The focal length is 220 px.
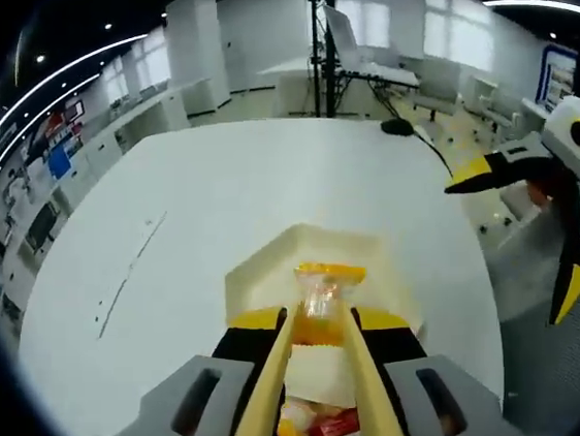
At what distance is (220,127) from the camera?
70.0 centimetres

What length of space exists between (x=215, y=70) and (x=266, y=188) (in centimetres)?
431.8

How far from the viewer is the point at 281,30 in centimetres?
309.0

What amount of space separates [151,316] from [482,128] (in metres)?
3.918

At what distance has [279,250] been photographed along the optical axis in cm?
27.8

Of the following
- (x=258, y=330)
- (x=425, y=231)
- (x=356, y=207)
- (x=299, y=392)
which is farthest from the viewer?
(x=356, y=207)

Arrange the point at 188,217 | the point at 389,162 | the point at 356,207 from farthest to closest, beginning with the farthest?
the point at 389,162
the point at 188,217
the point at 356,207

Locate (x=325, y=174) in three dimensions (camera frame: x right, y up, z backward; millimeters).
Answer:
(68, 85, -413)

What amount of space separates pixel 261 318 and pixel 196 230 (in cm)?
29.9

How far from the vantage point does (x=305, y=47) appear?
10.766ft

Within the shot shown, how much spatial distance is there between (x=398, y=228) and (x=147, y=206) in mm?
523

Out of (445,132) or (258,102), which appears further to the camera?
(258,102)

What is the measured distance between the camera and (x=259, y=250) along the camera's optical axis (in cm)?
26.4

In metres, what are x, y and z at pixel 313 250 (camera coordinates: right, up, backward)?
(0.030, -0.043, -0.285)

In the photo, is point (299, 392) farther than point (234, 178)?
No

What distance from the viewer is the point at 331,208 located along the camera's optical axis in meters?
0.346

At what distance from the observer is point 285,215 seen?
1.145 ft

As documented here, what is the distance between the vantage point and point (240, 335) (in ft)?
0.262

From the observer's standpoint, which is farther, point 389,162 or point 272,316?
point 389,162

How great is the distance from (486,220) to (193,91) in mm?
4617

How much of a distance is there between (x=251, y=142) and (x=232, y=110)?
3.494 metres

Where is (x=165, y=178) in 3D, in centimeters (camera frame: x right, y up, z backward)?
(-33.6, 10.3, -51.0)

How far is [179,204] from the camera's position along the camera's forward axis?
417 millimetres
